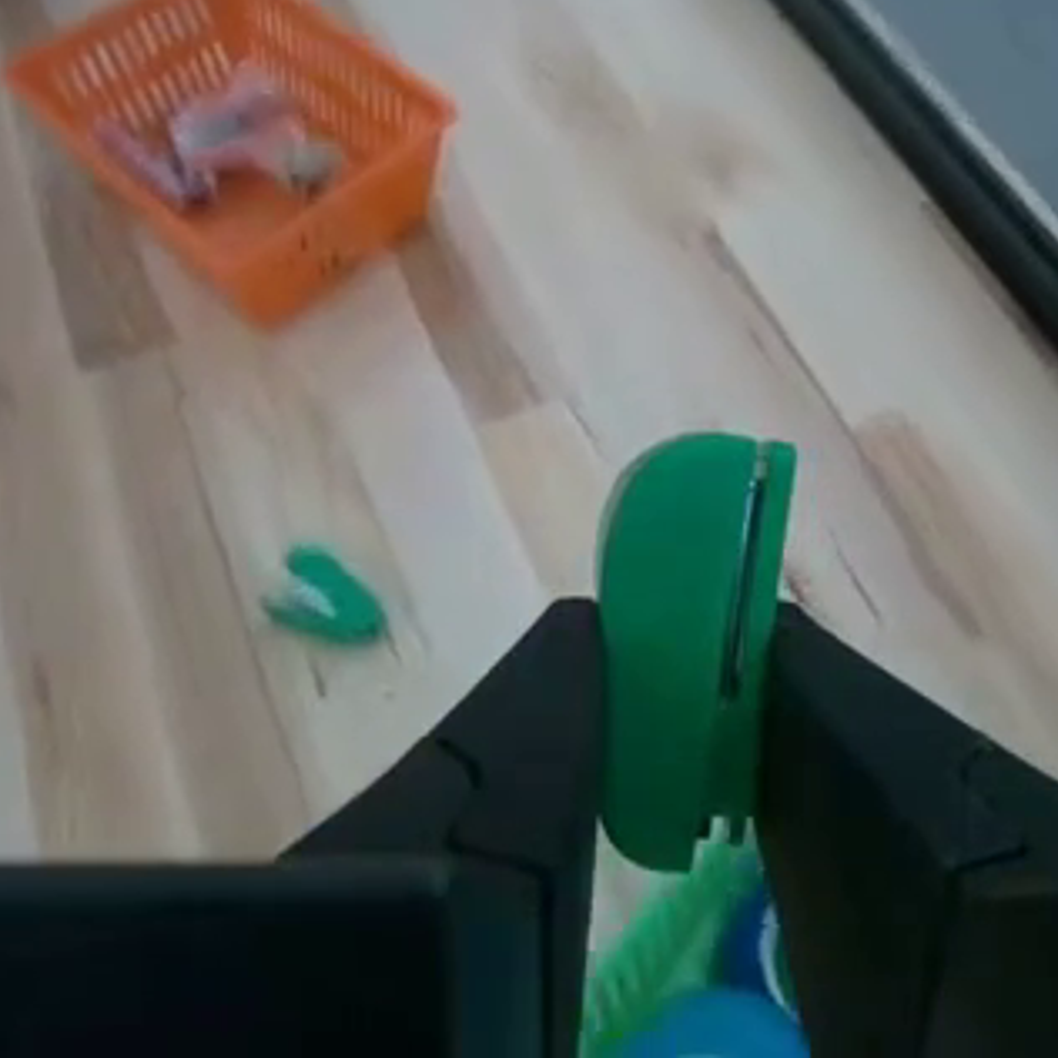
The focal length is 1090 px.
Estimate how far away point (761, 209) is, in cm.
47.0
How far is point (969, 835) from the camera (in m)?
0.062
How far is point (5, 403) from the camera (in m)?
0.412
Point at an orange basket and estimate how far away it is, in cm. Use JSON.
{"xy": [276, 242], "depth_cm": 38.9}
